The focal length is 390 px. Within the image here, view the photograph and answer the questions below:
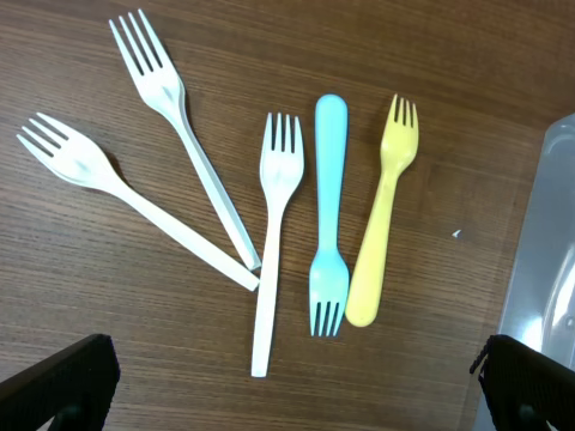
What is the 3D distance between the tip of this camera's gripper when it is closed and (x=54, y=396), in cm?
5.1

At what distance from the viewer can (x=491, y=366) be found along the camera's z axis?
0.296 ft

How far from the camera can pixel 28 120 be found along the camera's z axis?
23.8 centimetres

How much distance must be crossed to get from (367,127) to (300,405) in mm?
188

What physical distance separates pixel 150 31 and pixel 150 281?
15.8cm

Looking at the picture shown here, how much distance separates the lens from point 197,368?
236 mm

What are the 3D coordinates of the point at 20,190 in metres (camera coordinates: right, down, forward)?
(-0.157, -0.015, 0.234)

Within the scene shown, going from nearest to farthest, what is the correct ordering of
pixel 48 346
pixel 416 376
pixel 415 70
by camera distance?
pixel 48 346
pixel 416 376
pixel 415 70

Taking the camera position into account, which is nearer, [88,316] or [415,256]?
[88,316]

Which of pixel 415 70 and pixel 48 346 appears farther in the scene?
pixel 415 70

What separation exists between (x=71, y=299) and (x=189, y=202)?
0.088 metres

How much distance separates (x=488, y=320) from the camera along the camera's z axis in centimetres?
26.5

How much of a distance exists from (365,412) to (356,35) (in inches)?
10.12

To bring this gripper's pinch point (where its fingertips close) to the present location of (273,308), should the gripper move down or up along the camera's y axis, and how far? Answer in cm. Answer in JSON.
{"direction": "down", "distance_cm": 2.4}

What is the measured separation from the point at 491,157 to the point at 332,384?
19.6cm

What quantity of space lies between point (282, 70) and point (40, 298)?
206mm

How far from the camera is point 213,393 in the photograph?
236 mm

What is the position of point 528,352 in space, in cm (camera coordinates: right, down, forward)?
(5.0, 2.8, 7.8)

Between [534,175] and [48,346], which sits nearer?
[48,346]

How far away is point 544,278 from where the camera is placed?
0.898 ft

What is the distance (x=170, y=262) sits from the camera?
0.241 metres

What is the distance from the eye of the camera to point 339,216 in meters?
0.259

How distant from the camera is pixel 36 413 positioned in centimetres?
7.0

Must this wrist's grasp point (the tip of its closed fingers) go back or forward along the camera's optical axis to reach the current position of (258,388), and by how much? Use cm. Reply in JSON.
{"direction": "forward", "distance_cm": 14.4}

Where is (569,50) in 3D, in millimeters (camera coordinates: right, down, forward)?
(226, -132, 299)

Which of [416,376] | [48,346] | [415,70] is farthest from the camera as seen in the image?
[415,70]

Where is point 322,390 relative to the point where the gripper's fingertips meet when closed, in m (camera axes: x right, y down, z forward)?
(0.020, 0.077, 0.150)
